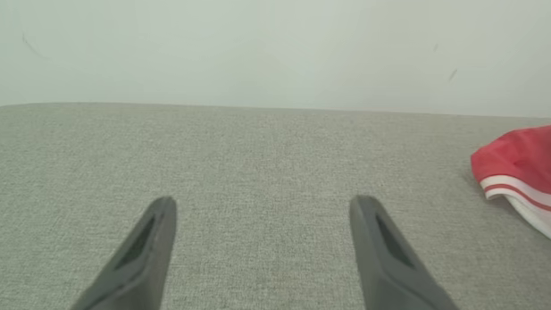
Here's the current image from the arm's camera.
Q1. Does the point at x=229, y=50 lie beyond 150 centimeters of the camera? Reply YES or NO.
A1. NO.

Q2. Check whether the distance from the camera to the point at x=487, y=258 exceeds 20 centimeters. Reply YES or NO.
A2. YES.

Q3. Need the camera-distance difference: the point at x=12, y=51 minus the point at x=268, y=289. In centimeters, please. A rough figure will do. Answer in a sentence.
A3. Relative to the camera, the point at x=12, y=51 is deeper than the point at x=268, y=289 by 36 centimeters.

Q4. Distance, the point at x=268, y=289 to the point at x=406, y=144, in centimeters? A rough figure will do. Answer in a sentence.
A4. The 3D distance between the point at x=268, y=289 and the point at x=406, y=144 comes to 21 centimeters.

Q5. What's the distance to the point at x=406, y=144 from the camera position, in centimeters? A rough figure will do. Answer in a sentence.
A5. The point at x=406, y=144 is at a depth of 38 centimeters.

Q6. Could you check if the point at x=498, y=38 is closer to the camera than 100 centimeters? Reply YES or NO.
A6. YES.

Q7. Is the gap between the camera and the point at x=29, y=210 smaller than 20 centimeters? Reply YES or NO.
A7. NO.

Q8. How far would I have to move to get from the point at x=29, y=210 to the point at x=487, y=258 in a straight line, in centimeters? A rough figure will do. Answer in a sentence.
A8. A string stretched from the point at x=29, y=210 to the point at x=487, y=258 would measure 29 centimeters.

